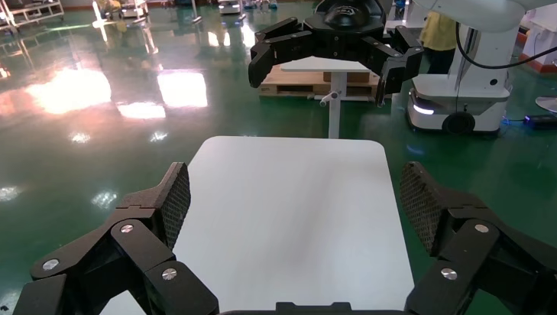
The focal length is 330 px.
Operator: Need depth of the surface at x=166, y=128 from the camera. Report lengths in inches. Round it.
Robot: 109
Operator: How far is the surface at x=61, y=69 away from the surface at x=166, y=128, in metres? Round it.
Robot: 2.09
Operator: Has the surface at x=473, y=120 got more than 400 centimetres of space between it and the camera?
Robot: No.
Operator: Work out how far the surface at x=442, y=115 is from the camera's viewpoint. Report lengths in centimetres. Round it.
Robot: 230
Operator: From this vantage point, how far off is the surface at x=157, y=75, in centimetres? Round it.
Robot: 373
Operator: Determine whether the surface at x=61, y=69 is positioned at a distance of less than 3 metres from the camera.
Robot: No.
